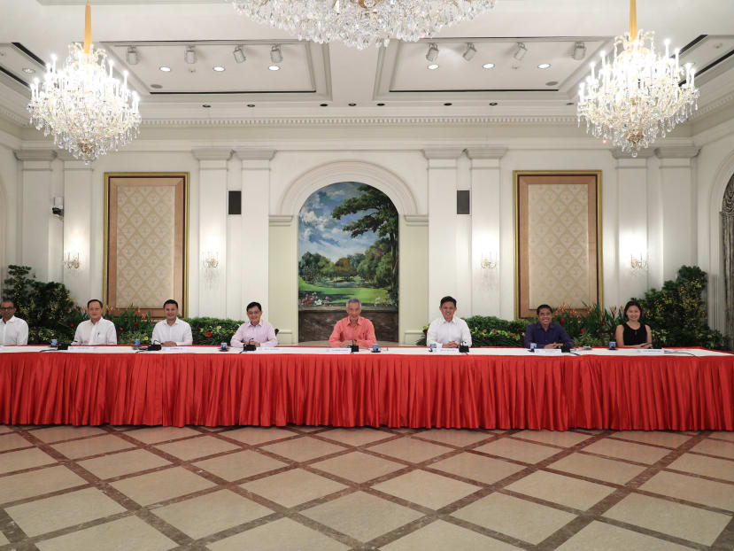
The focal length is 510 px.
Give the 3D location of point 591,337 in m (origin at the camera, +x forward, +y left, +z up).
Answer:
(8.54, -3.76, -1.03)

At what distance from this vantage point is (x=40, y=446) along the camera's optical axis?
14.6 feet

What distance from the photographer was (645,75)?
518 centimetres

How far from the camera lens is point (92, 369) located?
5061mm

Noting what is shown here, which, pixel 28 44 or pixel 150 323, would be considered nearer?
pixel 28 44

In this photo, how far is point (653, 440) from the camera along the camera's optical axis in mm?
4634

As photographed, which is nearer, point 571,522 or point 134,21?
point 571,522

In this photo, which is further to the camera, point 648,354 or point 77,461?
point 648,354

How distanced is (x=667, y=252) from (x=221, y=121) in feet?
27.6

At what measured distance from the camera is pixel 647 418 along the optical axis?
485 centimetres

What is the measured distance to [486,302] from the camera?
9.24 m

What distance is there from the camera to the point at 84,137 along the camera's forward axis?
572 centimetres

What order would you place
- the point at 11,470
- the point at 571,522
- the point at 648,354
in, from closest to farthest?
the point at 571,522 < the point at 11,470 < the point at 648,354

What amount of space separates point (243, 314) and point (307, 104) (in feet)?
12.9

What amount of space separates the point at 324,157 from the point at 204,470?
6.73 metres

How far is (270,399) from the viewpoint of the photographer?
16.4 feet

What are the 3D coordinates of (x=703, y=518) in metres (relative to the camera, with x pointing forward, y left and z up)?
(3.09, -2.05, -1.48)

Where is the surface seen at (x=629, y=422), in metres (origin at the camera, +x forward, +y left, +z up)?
(4.87, -2.51, -1.41)

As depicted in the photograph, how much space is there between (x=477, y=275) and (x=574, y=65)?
3.71 metres

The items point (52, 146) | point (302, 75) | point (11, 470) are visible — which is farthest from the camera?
point (52, 146)

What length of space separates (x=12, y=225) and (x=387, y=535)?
9.38m

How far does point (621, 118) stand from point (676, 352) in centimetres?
250

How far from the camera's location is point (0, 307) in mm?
6352
